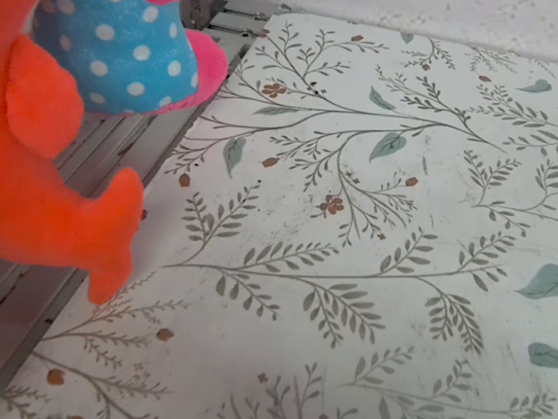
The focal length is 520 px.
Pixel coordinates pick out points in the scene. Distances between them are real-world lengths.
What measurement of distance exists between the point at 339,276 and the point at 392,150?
0.305 ft

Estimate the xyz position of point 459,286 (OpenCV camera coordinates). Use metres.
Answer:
(0.087, 0.034, 0.243)

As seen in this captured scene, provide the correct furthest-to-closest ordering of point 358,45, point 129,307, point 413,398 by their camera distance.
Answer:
point 358,45 > point 129,307 > point 413,398

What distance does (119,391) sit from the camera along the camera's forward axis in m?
0.22

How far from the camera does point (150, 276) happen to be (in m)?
0.26

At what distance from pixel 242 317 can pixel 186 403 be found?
0.04m

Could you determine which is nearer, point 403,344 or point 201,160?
point 403,344

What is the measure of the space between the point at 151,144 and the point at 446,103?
0.630 feet

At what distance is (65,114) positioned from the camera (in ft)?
0.52

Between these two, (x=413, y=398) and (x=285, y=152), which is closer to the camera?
(x=413, y=398)

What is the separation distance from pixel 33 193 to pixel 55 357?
3.61 inches

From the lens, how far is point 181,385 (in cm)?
22.4

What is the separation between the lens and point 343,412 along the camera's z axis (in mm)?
211

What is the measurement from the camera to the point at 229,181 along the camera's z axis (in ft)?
0.97

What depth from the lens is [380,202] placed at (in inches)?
11.01

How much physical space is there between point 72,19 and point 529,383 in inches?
8.72

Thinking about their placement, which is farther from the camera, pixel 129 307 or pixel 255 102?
pixel 255 102

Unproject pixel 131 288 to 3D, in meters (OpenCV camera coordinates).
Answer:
(-0.066, 0.032, 0.254)

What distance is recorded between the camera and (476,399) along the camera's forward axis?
0.21 metres

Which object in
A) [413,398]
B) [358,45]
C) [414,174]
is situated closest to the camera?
[413,398]

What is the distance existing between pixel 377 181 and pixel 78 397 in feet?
0.56

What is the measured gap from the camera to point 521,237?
10.21 inches

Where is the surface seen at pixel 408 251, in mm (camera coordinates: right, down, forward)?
(66, 19, 258)
